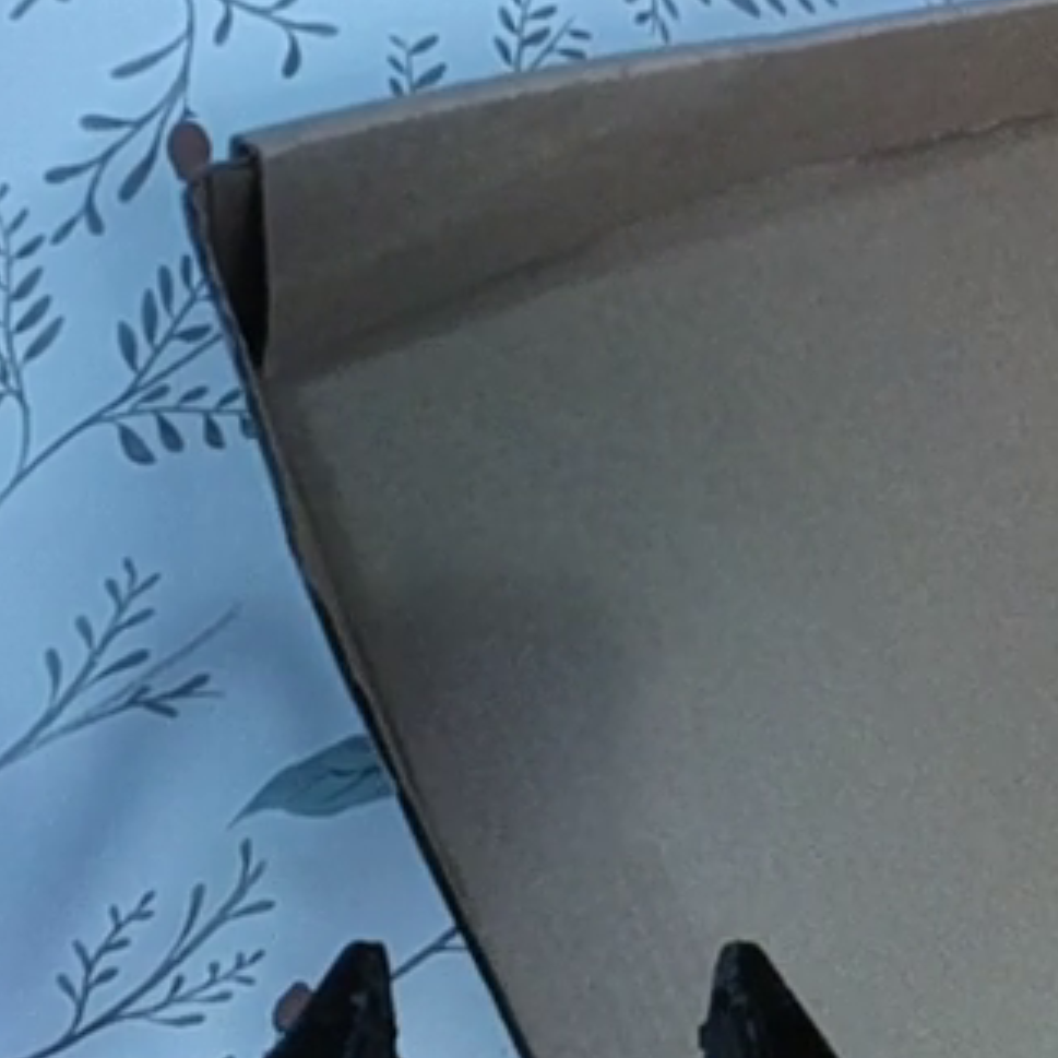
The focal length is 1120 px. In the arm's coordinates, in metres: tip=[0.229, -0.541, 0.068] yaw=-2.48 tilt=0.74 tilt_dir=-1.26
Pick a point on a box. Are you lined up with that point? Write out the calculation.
Box: at (948, 502)
Going straight down, the gripper lands at: (426, 889)
Gap right in the image ~ 0.093 m
Gap up in the image ~ 0.061 m
Image right, in the arm's axes = (cos(yaw), sin(yaw)) = (cos(-2.48), sin(-2.48)) = (-0.789, -0.614)
Image up, in the arm's axes = (-sin(yaw), cos(yaw)) = (0.614, -0.789)
Move = gap right * image right + gap up * image up = 0.093 * (-0.789, -0.614) + 0.061 * (0.614, -0.789) = (-0.036, -0.105) m
New position = tip + move = (0.229, -0.541) + (-0.036, -0.105) = (0.193, -0.646) m
Length of the move = sqrt((-0.036)**2 + (-0.105)**2) = 0.111 m
Lined up (within 0.02 m)? 0.111 >= 0.02, so no
